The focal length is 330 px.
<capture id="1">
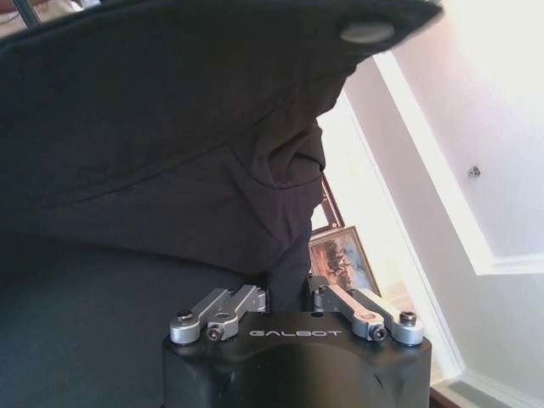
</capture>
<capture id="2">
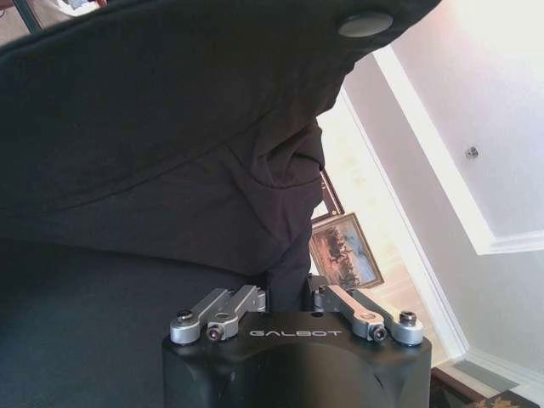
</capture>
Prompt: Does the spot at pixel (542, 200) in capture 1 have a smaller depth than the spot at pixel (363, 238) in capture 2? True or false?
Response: True

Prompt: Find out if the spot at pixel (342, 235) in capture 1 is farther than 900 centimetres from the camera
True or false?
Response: False

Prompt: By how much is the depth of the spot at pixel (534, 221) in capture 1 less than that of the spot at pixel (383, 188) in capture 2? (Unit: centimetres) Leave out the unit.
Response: 169

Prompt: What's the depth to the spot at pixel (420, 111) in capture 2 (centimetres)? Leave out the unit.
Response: 277

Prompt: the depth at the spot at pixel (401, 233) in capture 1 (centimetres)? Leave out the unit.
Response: 363

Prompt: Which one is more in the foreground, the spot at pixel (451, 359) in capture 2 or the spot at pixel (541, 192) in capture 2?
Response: spot at pixel (541, 192) in capture 2

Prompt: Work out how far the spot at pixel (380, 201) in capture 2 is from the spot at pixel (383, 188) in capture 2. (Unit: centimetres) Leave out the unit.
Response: 16

